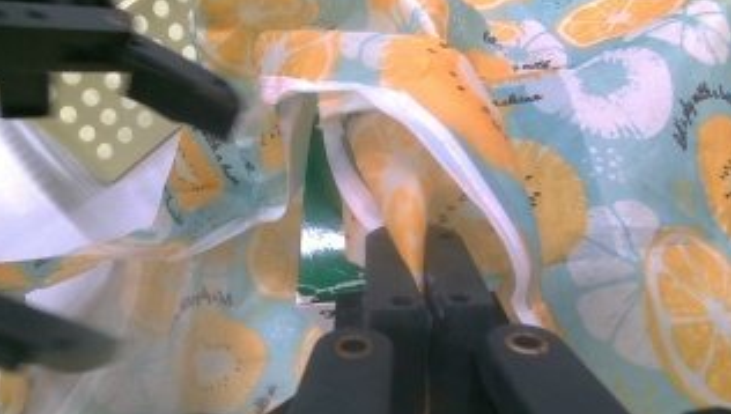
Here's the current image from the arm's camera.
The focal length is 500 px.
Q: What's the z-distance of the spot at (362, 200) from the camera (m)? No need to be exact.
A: It's 0.13 m away.
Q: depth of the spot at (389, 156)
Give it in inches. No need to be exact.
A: Somewhere near 5 in.
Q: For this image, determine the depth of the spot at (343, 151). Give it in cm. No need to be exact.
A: That's 13 cm.
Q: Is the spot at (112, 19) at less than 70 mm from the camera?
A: No
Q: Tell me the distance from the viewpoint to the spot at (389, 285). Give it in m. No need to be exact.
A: That's 0.09 m.
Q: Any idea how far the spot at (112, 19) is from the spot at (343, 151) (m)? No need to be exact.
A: Best guess: 0.09 m.
